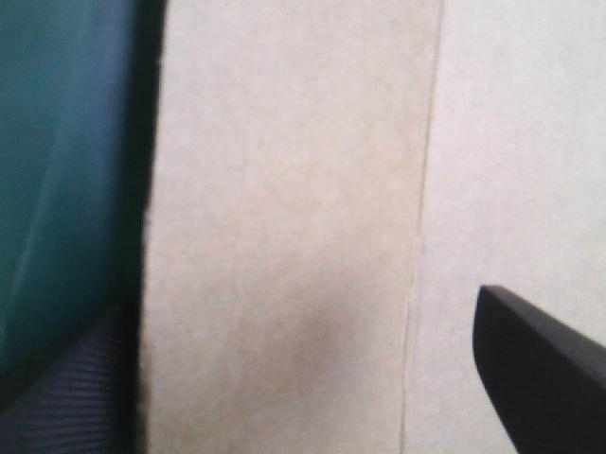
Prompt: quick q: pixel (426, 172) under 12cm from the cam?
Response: no

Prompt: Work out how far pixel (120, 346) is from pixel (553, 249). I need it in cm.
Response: 17.7cm

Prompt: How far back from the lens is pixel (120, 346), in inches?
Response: 4.3in

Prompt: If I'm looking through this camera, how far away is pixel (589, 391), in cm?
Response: 7.6cm

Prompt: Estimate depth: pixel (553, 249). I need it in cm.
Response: 20.2cm

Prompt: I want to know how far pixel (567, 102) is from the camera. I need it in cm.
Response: 19.7cm

